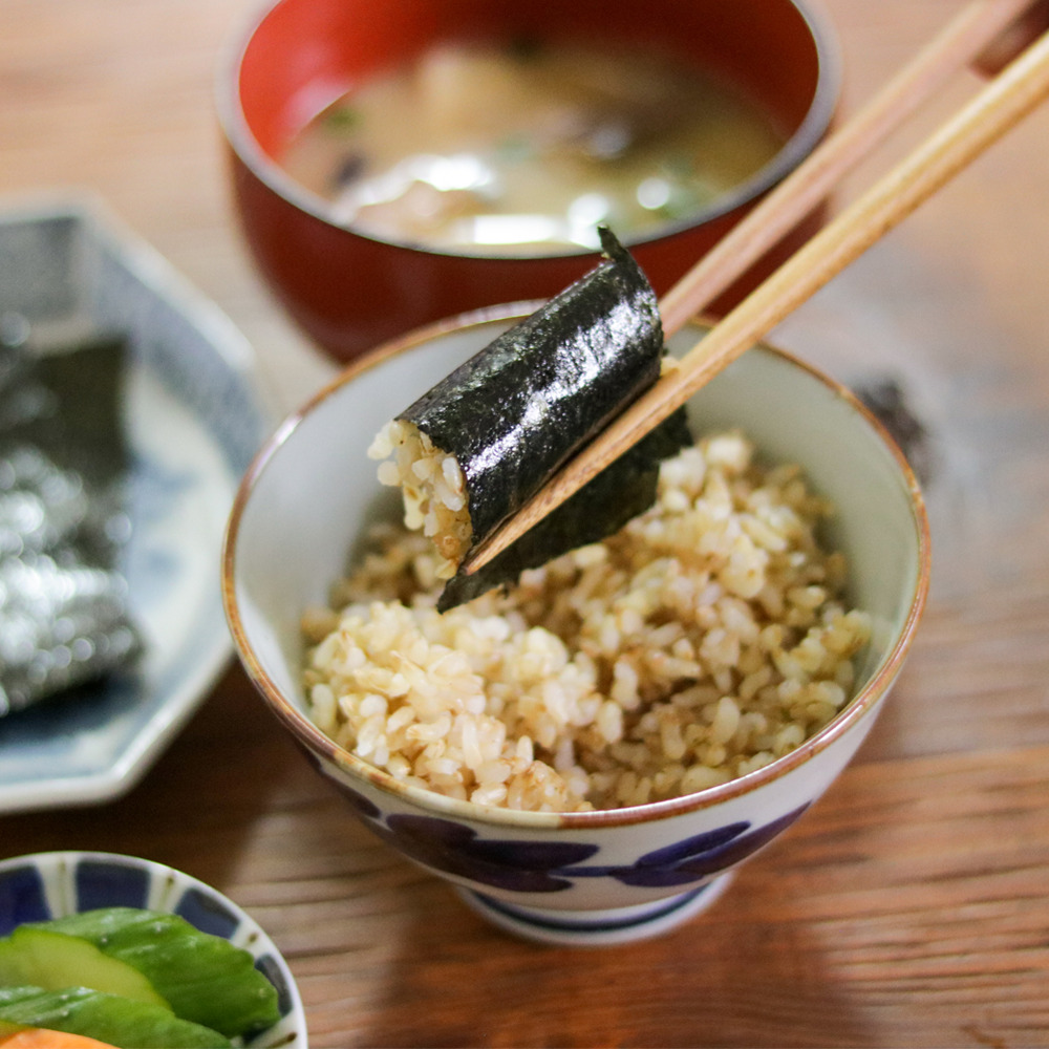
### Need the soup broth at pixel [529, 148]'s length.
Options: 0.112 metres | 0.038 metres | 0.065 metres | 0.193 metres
0.112 metres

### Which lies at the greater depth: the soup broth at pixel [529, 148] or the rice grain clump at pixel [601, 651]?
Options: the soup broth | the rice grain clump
the soup broth

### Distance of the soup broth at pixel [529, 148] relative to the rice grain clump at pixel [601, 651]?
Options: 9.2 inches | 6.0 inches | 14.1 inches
6.0 inches

